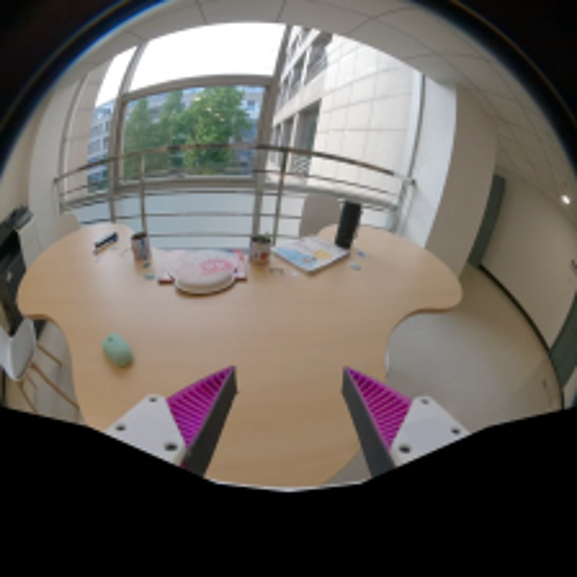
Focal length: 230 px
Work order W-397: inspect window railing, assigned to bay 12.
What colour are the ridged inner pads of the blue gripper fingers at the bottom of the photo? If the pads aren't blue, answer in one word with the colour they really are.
Magenta
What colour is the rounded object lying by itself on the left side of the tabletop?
It is pale green.
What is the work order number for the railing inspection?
It is W-397.
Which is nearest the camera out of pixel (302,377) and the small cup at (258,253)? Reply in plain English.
Of pixel (302,377) and the small cup at (258,253), the one in front from the camera's view is pixel (302,377).
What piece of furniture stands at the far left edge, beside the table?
It is a white chair with wooden legs.
